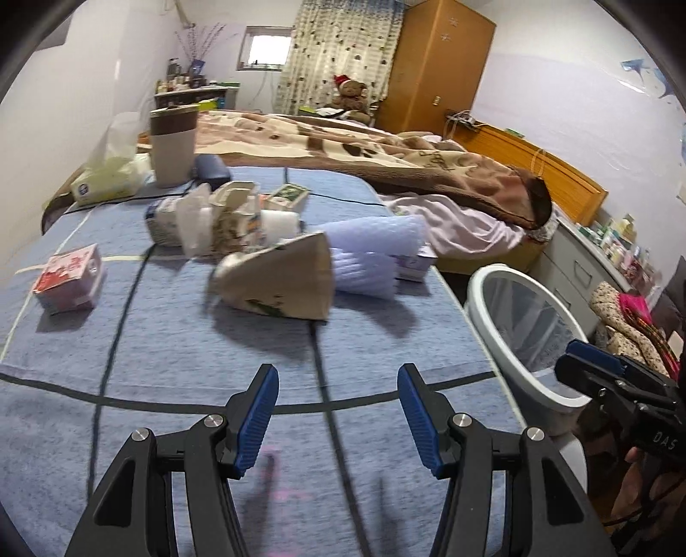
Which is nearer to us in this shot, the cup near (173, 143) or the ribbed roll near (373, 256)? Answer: ribbed roll
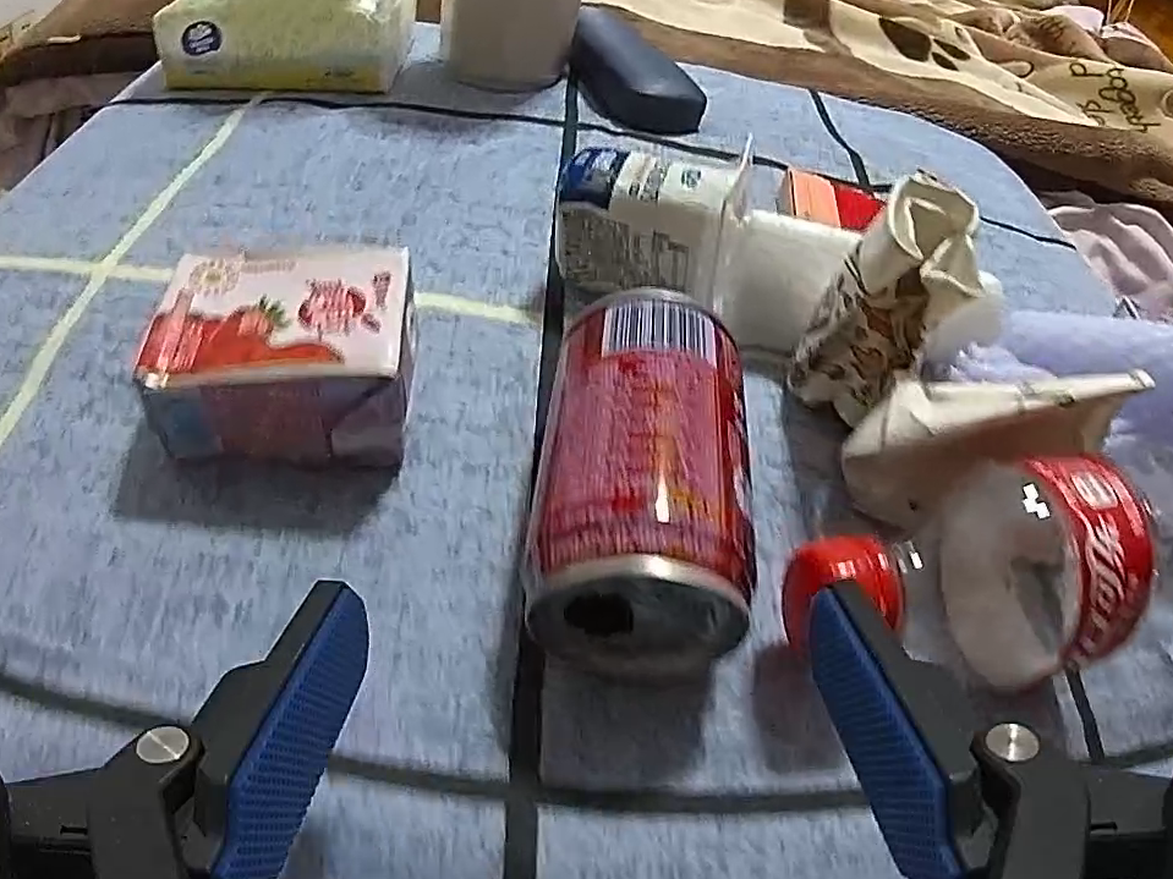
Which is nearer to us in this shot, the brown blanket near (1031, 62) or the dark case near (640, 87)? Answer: dark case
